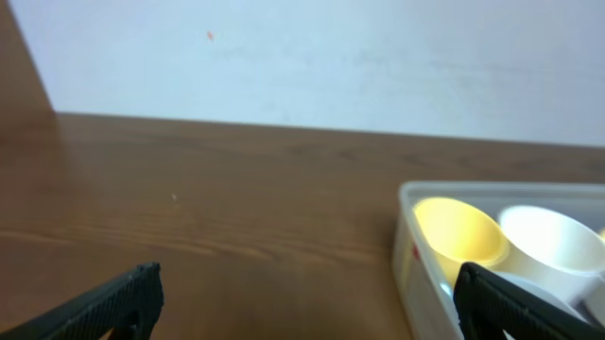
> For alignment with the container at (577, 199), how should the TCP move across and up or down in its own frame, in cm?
26.9 cm to the right; 8.5 cm down
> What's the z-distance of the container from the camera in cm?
30.0 cm
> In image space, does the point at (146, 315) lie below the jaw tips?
yes
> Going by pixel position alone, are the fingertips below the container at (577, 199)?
yes
